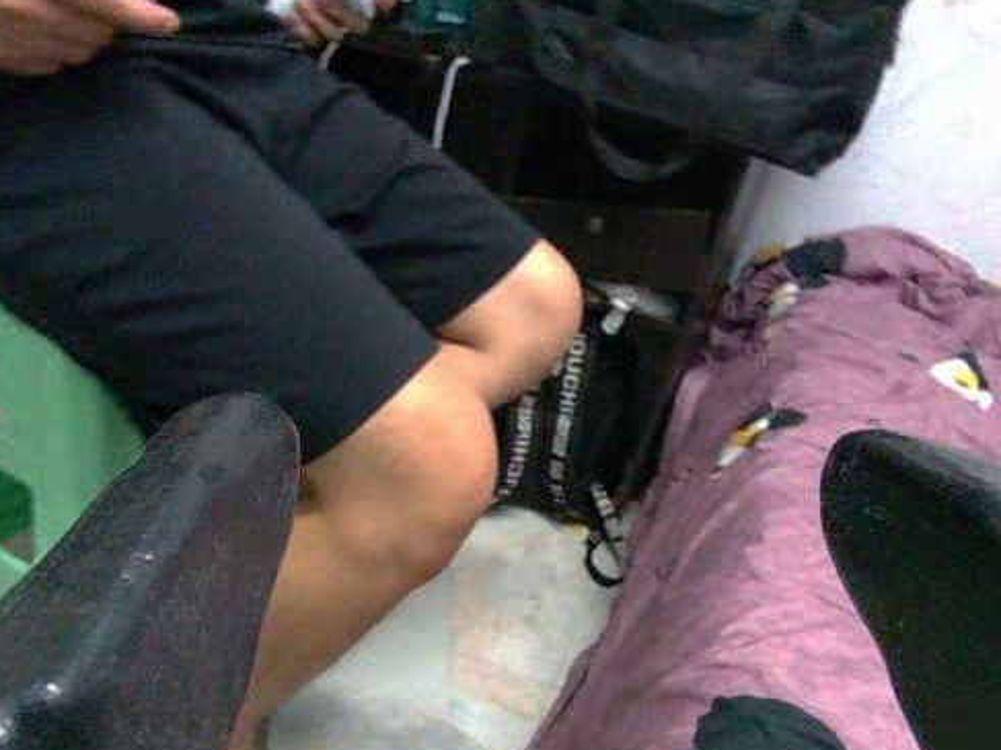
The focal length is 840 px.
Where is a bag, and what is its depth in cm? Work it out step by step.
Location: (738, 31)
Edges: (523, 45), (893, 45)
Size in the image = 893 - 523 = 370 px
Physical size ≈ 41.5 cm
Distance = focal length × physical size / size in the image = 840 × 41.5 / 370 = 94.2 cm
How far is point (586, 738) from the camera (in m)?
0.71
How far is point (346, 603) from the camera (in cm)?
59.4
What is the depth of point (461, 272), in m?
0.74
